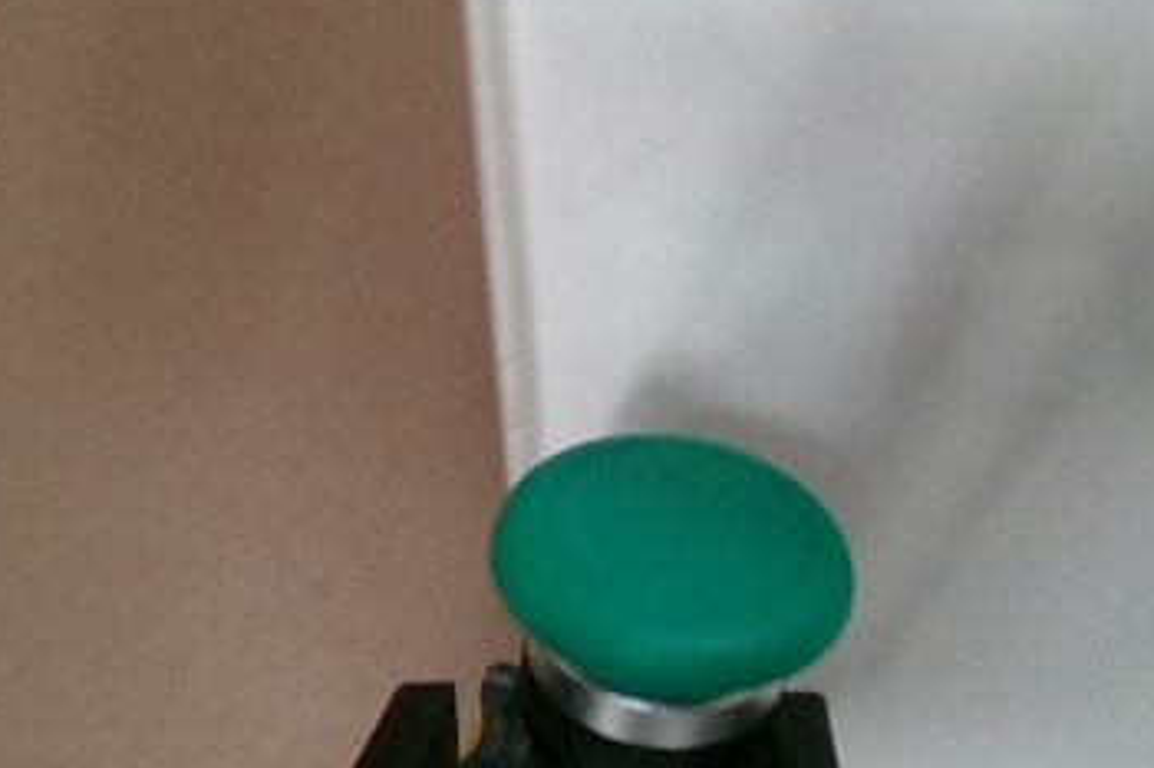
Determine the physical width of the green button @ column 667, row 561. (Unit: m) A grasp on the green button @ column 667, row 561 requires a jaw opening of about 0.037 m.
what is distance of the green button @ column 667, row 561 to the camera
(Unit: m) Measured from the camera, the green button @ column 667, row 561 is 0.132 m away.
